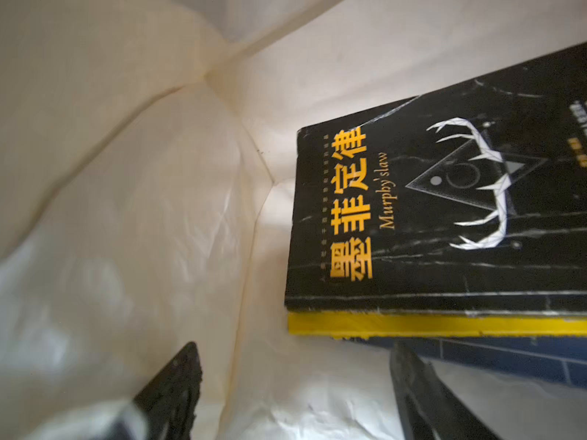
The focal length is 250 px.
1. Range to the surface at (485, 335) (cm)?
The camera is 12.8 cm from the surface at (485, 335).
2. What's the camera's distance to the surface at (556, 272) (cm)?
Depth: 11.1 cm.
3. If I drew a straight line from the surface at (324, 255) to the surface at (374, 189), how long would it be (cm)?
My estimate is 5.3 cm.
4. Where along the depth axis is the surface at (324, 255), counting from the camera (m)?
Depth: 0.165 m.
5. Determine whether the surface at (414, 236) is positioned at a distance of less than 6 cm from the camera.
Nope
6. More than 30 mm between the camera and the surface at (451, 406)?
Yep
